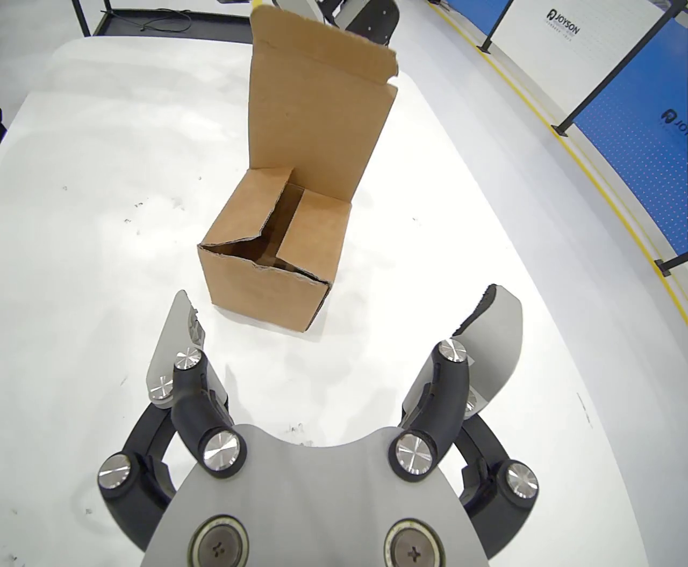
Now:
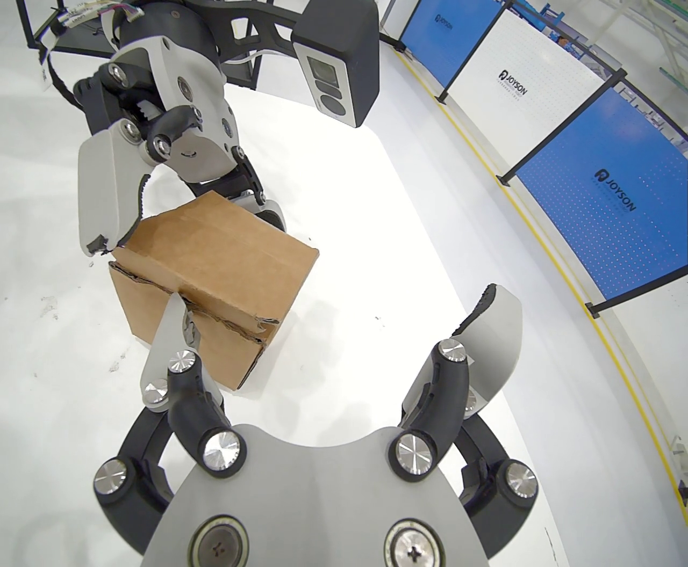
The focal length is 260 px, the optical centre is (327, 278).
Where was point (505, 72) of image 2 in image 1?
[553, 11]
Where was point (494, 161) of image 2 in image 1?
[549, 110]
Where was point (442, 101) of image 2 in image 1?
[485, 50]
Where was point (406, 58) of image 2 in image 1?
[442, 9]
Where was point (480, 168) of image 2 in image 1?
[533, 119]
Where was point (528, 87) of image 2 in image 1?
[580, 25]
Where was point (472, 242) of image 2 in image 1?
[522, 199]
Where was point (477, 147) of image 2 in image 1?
[527, 97]
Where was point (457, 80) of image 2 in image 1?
[501, 26]
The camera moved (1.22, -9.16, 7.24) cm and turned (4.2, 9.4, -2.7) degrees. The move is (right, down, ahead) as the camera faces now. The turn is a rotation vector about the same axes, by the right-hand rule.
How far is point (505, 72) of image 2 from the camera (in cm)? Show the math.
In image 1: (553, 11)
Lens distortion: too large to triangulate
Depth by eye ≈ 223.5 cm
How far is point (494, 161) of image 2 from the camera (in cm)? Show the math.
In image 1: (549, 110)
Lens distortion: too large to triangulate
Depth by eye ≈ 252.5 cm
